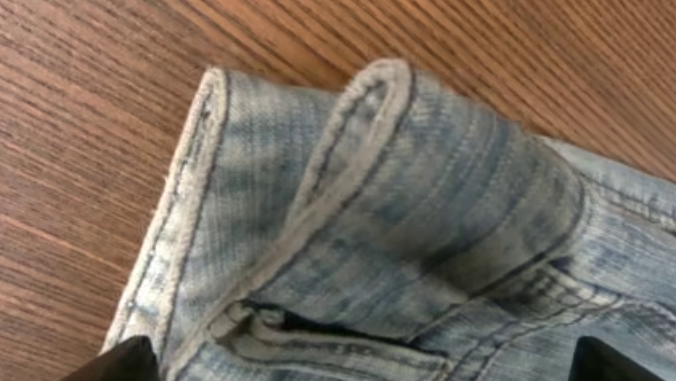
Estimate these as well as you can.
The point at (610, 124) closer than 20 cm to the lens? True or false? True
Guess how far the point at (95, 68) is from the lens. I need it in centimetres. 11.0 cm
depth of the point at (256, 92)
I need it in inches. 4.4 in
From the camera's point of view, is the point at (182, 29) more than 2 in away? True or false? True
